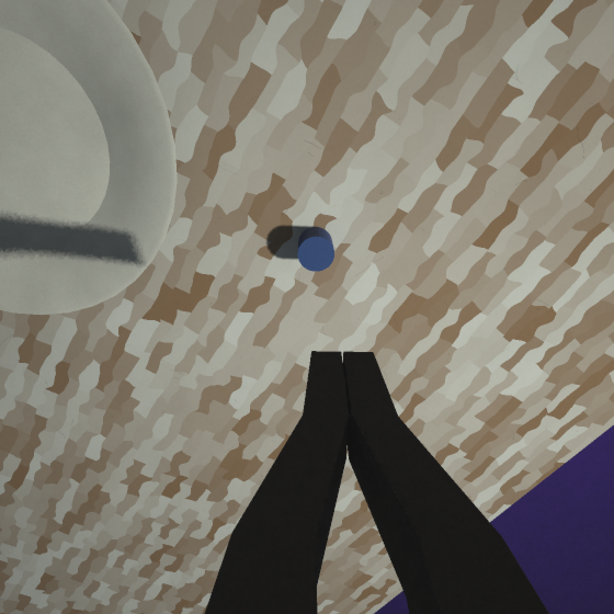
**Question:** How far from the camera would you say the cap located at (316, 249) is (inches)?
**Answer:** The cap located at (316, 249) lies at roughly 8.8 in from the camera.

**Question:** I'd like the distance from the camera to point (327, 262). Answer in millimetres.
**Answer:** From the viewpoint of this photo, point (327, 262) is 227 mm away.

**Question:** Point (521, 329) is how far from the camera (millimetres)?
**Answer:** The distance from the camera to point (521, 329) is 271 mm.

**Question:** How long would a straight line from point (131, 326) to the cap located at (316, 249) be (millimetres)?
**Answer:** As the crow flies, point (131, 326) to the cap located at (316, 249) is 138 mm.

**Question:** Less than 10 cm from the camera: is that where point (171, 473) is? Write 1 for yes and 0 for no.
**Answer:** 0

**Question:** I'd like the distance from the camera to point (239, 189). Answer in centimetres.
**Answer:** Along the camera's viewing axis, point (239, 189) is 22.9 cm out.

